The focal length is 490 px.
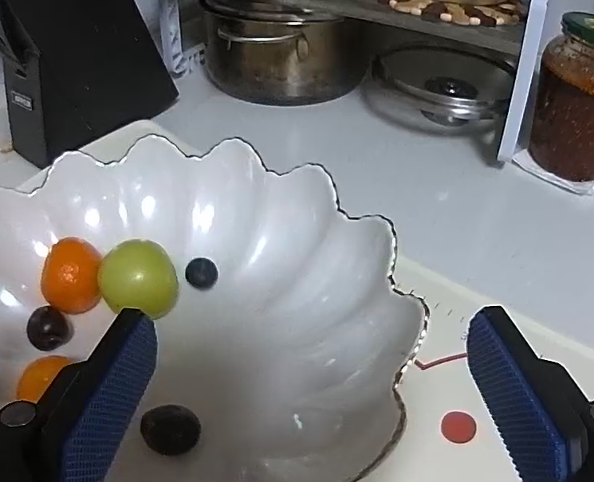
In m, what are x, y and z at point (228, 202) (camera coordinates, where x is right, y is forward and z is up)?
(-0.046, 0.329, 0.025)

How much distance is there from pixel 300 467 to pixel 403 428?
69 mm

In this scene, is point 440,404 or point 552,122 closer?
point 440,404

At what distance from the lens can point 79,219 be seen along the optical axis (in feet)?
1.039

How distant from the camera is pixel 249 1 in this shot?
44.7cm

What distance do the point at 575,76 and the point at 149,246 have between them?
36.2 centimetres

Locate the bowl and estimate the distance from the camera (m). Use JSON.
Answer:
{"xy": [351, 237], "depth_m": 0.284}

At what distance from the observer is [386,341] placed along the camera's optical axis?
0.239 m

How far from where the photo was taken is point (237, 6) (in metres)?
0.457

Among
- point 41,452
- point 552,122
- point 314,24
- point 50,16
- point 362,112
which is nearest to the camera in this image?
point 41,452

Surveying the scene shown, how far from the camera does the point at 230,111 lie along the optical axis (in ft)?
1.678

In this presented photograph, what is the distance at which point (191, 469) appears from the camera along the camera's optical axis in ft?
0.742

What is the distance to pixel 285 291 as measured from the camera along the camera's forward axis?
1.008 ft

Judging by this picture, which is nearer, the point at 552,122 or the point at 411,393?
the point at 411,393

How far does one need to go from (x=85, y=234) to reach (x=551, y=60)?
1.327 feet

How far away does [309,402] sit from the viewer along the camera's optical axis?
0.251m

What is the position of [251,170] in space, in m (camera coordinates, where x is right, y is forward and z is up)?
(-0.030, 0.324, 0.047)

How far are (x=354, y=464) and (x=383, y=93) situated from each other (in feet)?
1.487
